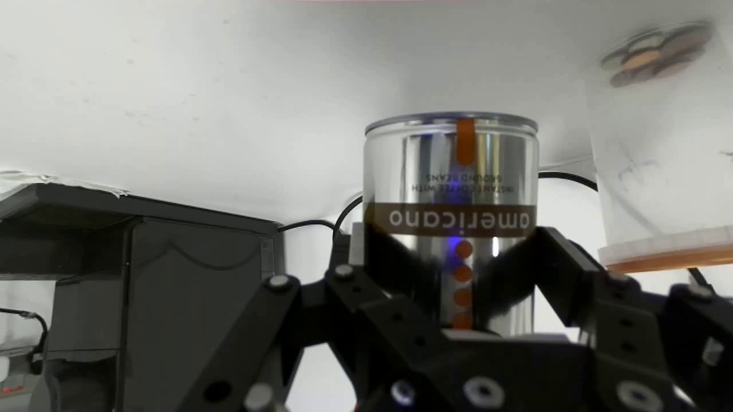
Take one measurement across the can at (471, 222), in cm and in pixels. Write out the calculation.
Physical size ≈ 6.7 cm
Edge pixels: (363, 219), (535, 225)
Size in the image = √((535 - 363)² + (225 - 219)²) = 172 px
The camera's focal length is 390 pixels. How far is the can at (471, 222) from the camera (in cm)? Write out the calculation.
Distance = focal length · physical size / size in the image = 390 · 6.7 / 172 = 15.2 cm
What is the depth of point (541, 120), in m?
0.339
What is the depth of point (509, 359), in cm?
8.8
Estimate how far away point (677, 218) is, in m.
0.202
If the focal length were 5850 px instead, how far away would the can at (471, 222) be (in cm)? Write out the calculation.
Distance = focal length · physical size / size in the image = 5850 · 6.7 / 172 = 227.9 cm
